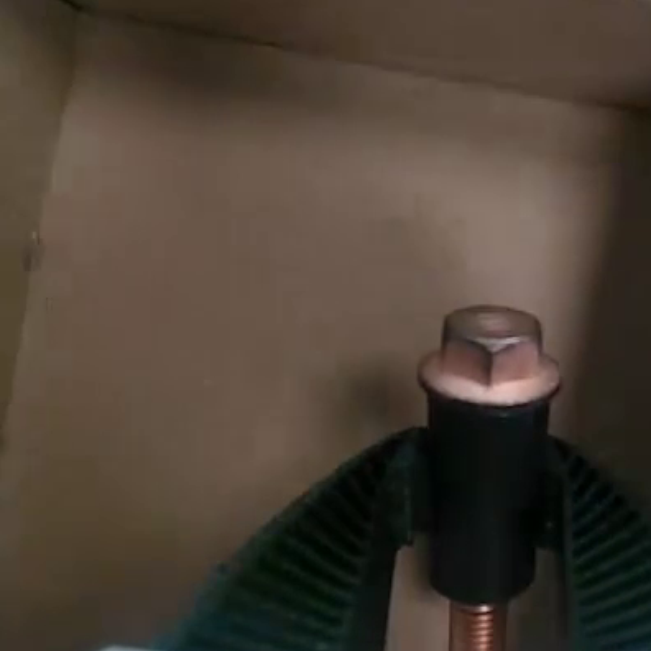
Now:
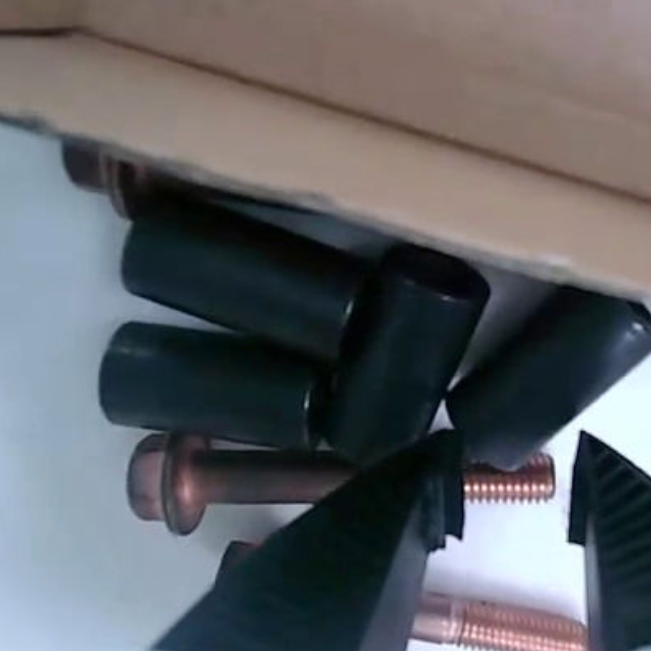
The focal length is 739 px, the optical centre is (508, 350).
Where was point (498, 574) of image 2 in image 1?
out of view
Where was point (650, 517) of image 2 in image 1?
on the gripper
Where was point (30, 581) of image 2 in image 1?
out of view
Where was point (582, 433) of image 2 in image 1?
out of view
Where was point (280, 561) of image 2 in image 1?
on the gripper
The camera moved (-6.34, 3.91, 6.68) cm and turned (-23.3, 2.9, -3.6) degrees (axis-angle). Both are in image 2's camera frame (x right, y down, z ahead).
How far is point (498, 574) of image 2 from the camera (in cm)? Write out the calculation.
In image 1: out of view, so can't triangulate
Depth ≈ 15.0 cm
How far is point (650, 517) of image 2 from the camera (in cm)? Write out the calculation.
In image 1: it moves with the camera, so can't triangulate
Depth ≈ 11.0 cm
